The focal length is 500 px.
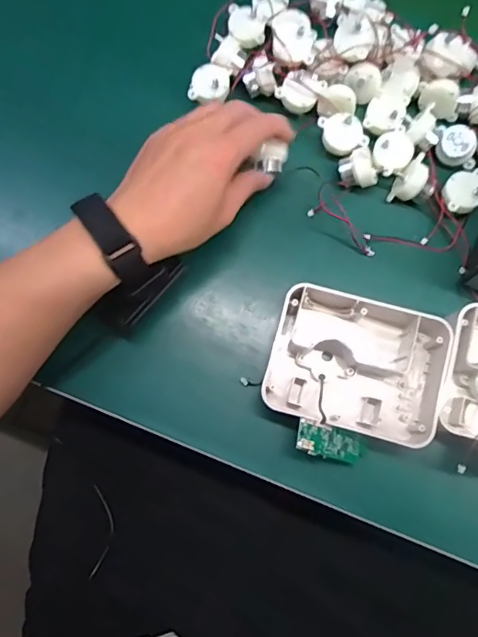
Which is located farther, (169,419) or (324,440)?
(169,419)

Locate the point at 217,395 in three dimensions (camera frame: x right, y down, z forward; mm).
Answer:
(-18, 63, 409)

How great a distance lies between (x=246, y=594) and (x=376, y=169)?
40.4 cm

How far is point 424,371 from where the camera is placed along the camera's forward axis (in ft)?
1.311

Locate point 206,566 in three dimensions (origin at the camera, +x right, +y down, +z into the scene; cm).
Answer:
(-3.1, 23.7, 47.9)

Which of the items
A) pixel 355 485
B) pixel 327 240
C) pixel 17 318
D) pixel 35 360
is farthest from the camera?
pixel 327 240

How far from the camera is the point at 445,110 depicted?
43.5cm

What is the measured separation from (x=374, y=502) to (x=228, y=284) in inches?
8.34

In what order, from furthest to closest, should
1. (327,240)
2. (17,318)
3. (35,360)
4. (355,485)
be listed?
(327,240)
(355,485)
(35,360)
(17,318)

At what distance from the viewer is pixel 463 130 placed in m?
0.417

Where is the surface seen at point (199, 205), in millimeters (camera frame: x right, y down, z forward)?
(-28, -79, 350)

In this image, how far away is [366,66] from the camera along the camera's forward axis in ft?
1.408

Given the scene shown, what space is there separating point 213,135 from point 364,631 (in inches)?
17.20

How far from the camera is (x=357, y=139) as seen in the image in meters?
0.421

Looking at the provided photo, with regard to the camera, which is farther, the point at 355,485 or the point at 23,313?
the point at 355,485

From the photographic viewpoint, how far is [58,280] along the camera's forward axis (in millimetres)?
325

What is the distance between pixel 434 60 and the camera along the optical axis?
41.2 cm

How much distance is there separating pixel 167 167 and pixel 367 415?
241 millimetres

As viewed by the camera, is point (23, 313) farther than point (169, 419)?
No

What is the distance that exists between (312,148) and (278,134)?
0.271 ft

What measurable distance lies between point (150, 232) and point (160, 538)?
299mm

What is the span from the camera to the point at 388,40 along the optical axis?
434mm

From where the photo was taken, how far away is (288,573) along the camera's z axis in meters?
0.479
